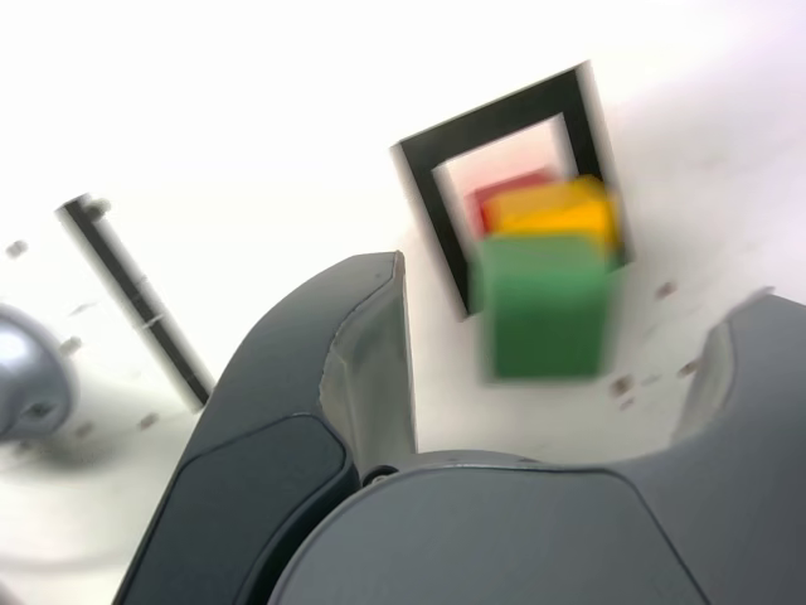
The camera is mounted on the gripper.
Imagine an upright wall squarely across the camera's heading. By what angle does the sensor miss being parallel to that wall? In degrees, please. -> Roughly 65 deg.
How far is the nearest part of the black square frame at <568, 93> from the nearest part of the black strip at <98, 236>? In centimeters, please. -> Roughly 17 cm.
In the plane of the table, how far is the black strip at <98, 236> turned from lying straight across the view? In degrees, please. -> Roughly 65 deg.
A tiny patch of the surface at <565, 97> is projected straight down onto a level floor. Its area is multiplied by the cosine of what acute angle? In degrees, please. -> Roughly 0 deg.
